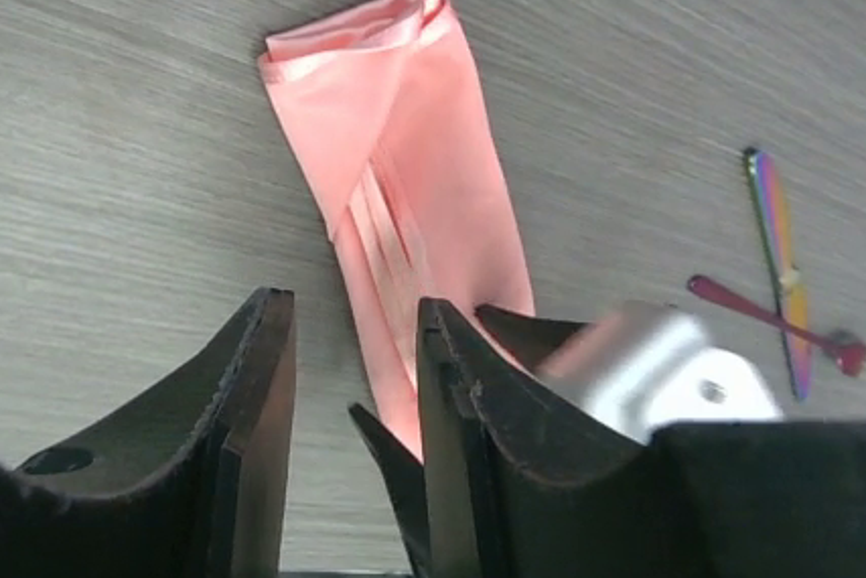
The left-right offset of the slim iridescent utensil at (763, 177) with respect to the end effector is 22 cm right.
